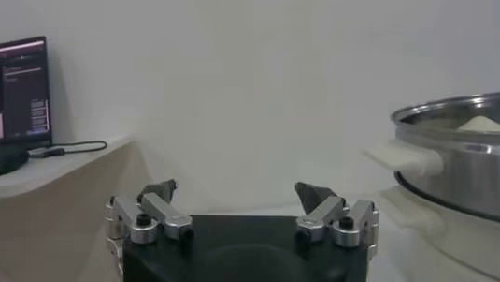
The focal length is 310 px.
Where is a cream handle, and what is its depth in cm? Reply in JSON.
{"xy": [401, 156], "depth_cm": 30.8}
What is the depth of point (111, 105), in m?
0.74
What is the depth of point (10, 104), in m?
0.74
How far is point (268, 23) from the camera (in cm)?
67.8
